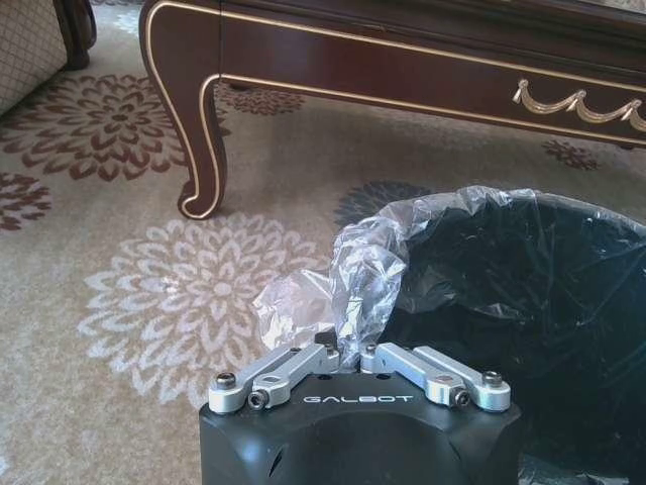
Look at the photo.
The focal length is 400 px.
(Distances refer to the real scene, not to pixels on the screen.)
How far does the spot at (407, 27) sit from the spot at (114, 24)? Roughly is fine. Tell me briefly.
Straight-line distance, the spot at (114, 24) to the spot at (407, 27): 150cm.
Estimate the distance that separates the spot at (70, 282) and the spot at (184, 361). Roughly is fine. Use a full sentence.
Between the spot at (70, 282) and the spot at (184, 361), the distance is 26cm.
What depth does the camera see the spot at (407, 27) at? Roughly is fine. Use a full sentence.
The spot at (407, 27) lies at roughly 61cm from the camera.
